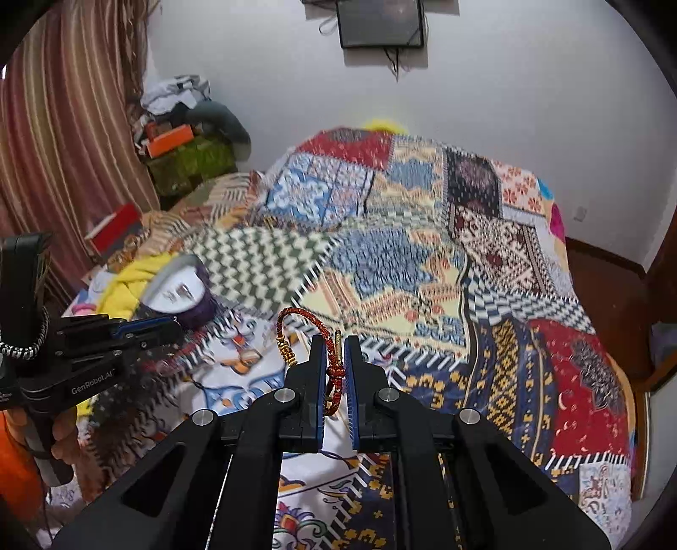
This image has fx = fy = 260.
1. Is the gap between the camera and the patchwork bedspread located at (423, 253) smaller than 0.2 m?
No.
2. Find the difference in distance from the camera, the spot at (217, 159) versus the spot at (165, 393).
1.219 m.
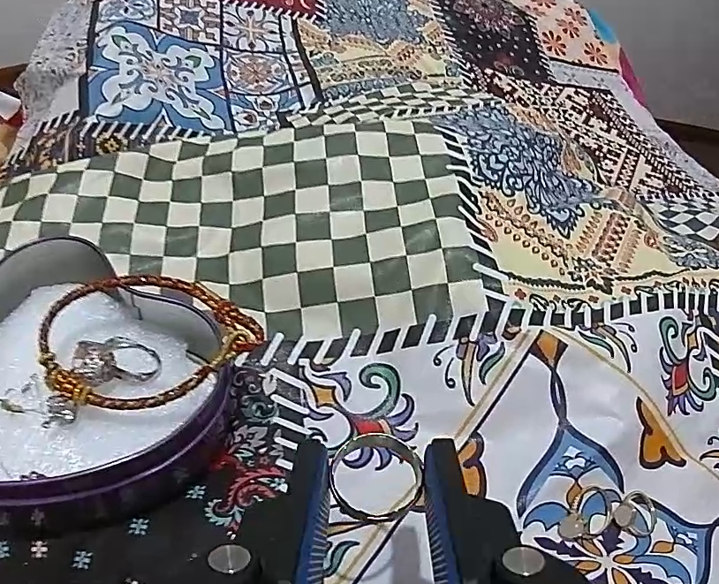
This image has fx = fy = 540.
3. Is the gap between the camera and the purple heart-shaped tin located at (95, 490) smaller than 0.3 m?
Yes.
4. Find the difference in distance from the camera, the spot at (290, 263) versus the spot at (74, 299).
0.058 m.
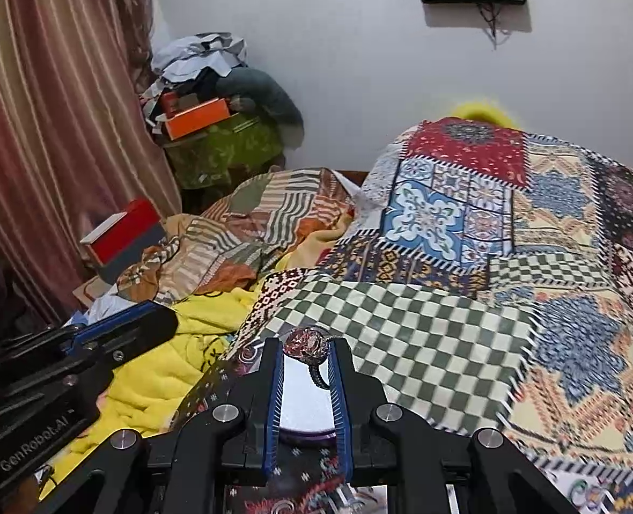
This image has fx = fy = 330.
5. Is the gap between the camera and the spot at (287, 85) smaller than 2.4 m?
Yes.
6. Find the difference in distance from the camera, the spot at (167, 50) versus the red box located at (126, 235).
0.316 m.
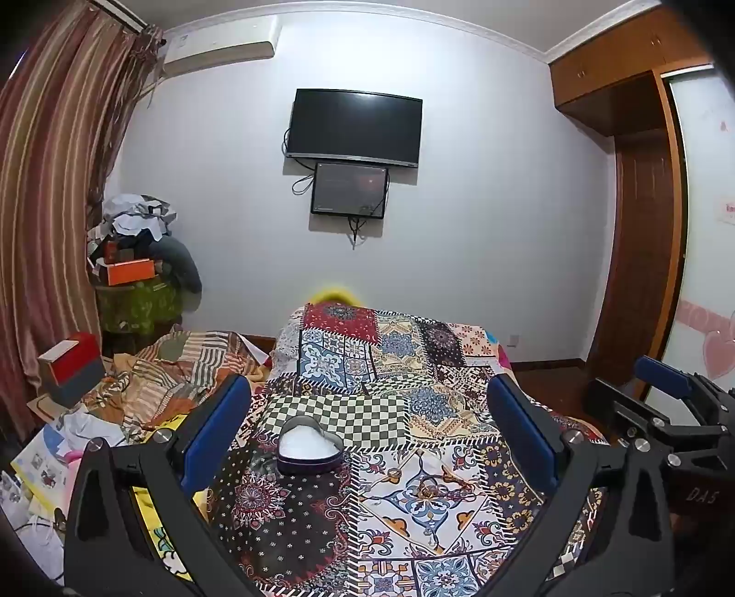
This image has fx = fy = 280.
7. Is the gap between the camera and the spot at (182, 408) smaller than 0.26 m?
No.
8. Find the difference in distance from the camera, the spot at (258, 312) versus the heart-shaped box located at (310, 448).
1.259 m.
